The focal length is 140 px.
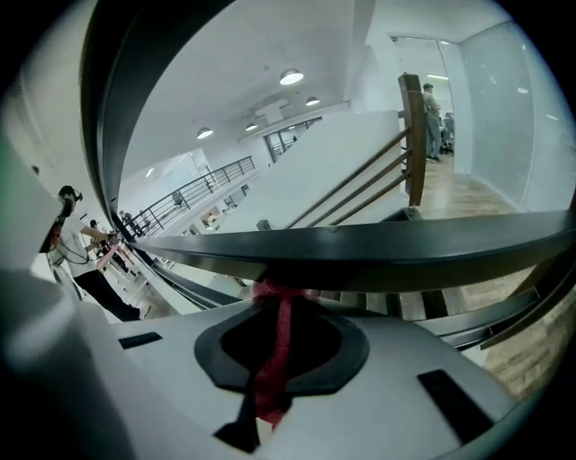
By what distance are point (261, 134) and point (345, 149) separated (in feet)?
24.845

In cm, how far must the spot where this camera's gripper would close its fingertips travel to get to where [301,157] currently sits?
160.7

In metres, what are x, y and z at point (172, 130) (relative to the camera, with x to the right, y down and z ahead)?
(-3.920, -3.337, 3.338)

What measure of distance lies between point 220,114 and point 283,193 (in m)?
6.126

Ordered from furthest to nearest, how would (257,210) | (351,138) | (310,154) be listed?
1. (257,210)
2. (310,154)
3. (351,138)

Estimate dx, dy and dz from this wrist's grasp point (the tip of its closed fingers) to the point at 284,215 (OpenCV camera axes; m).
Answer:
(0.002, -0.221, 1.925)

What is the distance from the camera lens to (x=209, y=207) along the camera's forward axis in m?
5.328

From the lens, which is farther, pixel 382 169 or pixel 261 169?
pixel 261 169

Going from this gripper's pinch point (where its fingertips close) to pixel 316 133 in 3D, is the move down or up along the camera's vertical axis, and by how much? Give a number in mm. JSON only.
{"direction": "up", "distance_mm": 1027}

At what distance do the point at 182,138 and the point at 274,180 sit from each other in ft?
16.837

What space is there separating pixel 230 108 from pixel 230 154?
8.379ft

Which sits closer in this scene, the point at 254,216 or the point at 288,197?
the point at 288,197

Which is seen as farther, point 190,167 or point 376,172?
point 190,167

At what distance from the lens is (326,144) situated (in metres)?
1.281

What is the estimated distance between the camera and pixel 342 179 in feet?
4.673

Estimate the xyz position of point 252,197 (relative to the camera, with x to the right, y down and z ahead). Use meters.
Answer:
(-0.505, -0.452, 2.056)

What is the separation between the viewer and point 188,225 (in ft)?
14.747

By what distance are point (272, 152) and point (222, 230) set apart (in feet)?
23.025

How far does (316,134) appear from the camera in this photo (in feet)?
4.124

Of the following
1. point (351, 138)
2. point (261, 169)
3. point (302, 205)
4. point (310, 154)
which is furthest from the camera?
point (261, 169)

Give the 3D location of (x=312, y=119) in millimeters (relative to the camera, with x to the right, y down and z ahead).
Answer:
(1483, -5735, 6186)

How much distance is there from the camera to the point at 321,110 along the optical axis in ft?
17.697

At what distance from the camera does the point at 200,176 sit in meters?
6.088

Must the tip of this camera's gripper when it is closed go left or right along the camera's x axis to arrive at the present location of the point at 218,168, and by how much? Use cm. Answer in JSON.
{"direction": "left", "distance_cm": 333.4}

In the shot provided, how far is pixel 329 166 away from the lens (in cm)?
140.4

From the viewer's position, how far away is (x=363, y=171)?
126.7cm

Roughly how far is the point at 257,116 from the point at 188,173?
14.949 ft
